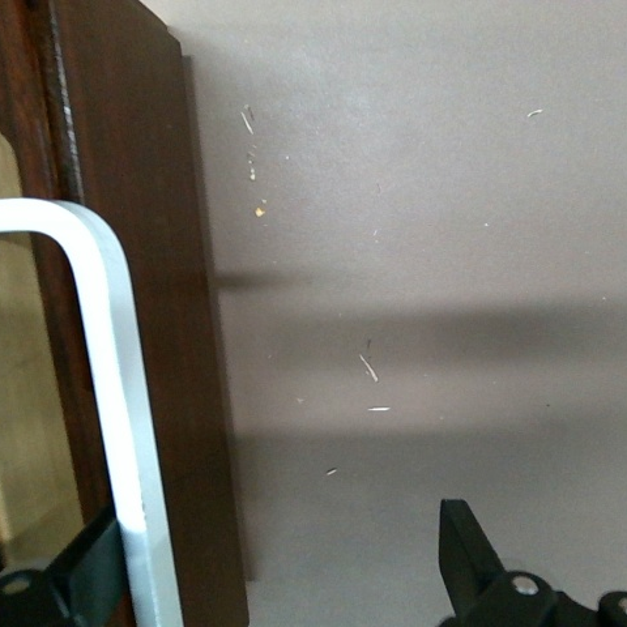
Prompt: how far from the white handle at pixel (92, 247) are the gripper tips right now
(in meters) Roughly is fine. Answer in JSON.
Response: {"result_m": 0.10}

